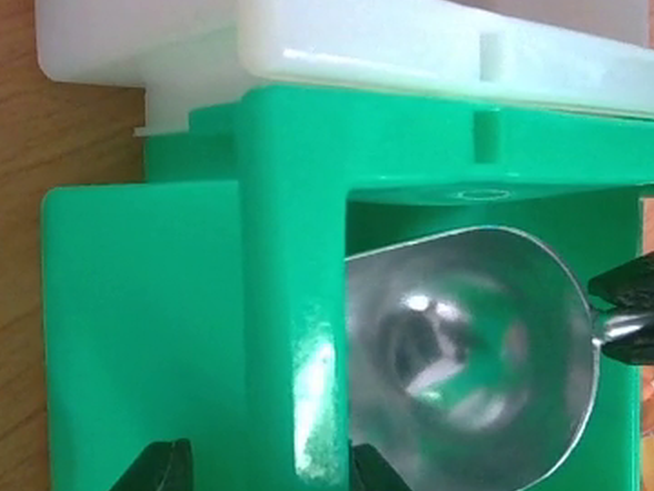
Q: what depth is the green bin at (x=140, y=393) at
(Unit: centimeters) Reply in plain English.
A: The green bin at (x=140, y=393) appears at a camera distance of 10.2 cm.
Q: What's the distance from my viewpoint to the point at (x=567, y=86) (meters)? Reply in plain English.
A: The point at (x=567, y=86) lies at roughly 0.103 m from the camera.
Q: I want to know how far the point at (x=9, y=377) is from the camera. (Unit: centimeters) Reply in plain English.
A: The estimated depth of the point at (x=9, y=377) from the camera is 12.5 cm.
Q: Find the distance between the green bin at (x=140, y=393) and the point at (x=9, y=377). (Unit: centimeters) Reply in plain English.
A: The Euclidean distance from the green bin at (x=140, y=393) to the point at (x=9, y=377) measures 3.8 cm.
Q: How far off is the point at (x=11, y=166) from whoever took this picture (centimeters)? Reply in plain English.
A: From the viewpoint of this photo, the point at (x=11, y=166) is 12.4 cm away.
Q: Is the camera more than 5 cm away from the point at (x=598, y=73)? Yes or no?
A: yes
